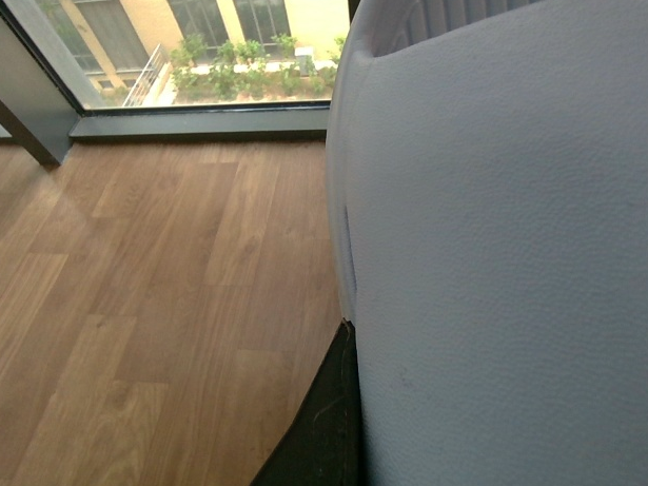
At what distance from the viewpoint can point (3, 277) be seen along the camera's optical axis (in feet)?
2.919

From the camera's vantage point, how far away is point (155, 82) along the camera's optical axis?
1.025 metres

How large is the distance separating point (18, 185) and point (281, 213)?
2.293 feet

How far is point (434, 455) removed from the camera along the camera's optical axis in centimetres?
6.1

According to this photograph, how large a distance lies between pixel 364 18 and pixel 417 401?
0.083m

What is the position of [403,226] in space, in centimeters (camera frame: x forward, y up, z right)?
(7.1, 0.3, 1.3)

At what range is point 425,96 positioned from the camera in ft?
0.229

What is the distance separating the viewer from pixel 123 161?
3.404 feet

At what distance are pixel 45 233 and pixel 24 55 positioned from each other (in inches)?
15.82

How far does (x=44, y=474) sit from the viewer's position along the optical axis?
0.652m

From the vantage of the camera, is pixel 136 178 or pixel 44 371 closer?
pixel 44 371

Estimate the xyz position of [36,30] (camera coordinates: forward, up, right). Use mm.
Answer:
(926, 472, -638)

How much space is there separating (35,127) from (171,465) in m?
0.837

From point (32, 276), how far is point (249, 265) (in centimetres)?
47.6

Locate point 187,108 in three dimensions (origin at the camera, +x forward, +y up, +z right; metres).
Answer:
(1.077, 0.346, -0.352)

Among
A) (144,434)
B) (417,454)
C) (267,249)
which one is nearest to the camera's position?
(417,454)

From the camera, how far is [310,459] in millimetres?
60

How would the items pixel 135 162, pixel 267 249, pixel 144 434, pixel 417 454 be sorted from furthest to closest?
1. pixel 135 162
2. pixel 267 249
3. pixel 144 434
4. pixel 417 454

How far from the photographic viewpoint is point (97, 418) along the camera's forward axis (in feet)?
2.269

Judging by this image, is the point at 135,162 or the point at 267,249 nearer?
the point at 267,249

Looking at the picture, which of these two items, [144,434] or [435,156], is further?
[144,434]

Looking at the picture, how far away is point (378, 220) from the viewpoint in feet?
0.244

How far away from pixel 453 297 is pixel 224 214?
870mm
